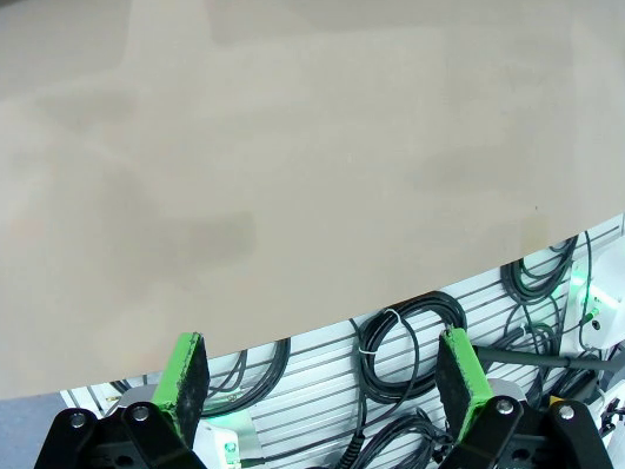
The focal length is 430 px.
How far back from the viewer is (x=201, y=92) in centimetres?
28.2

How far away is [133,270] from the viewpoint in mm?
306

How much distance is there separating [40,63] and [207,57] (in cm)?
12.3

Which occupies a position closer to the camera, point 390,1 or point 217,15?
point 217,15

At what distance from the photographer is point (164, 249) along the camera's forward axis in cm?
30.8

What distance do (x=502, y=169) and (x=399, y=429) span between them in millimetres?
442

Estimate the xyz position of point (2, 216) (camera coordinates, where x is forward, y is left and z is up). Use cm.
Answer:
(26.0, 23.3, 1.2)

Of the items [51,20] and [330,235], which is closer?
[51,20]

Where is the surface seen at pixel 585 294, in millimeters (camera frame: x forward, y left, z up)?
(671, -507, -113)

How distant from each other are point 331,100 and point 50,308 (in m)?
0.28

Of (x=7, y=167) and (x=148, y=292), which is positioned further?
(x=148, y=292)

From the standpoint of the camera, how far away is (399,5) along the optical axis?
0.30 meters

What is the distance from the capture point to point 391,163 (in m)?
0.34

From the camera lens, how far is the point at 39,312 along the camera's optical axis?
29.0cm

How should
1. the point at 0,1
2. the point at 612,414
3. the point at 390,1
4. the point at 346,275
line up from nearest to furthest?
1. the point at 0,1
2. the point at 390,1
3. the point at 346,275
4. the point at 612,414

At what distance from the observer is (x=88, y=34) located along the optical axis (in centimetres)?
24.4

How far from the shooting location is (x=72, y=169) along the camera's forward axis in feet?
0.88

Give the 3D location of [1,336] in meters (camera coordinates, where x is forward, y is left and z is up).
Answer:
(0.284, 0.262, -0.088)

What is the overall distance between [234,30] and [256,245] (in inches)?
6.43

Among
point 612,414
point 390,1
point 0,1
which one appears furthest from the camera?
point 612,414

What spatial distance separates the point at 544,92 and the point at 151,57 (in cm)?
36.6

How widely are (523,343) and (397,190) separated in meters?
0.50

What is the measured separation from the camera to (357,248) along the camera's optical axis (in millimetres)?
357
